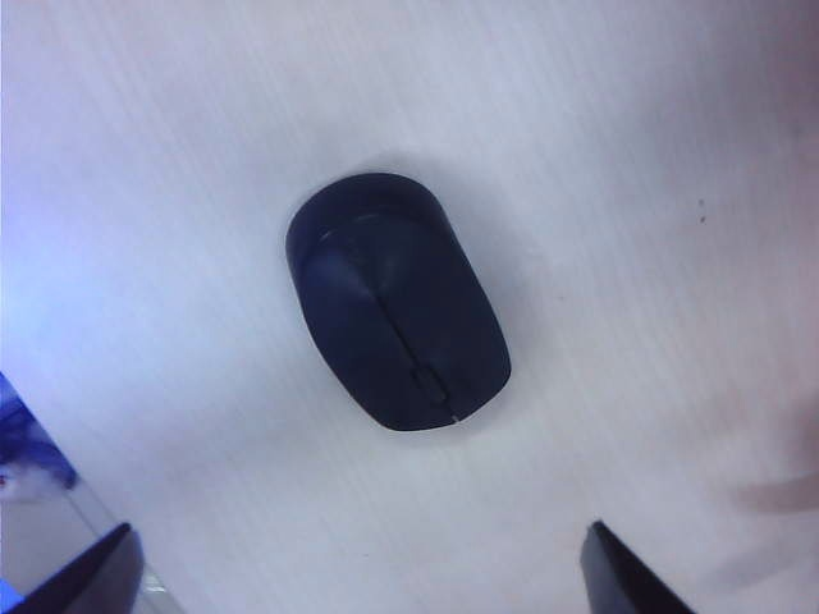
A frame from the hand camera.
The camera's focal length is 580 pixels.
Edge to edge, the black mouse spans 60mm.
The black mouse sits 196mm from the camera.
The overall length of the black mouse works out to 97mm.
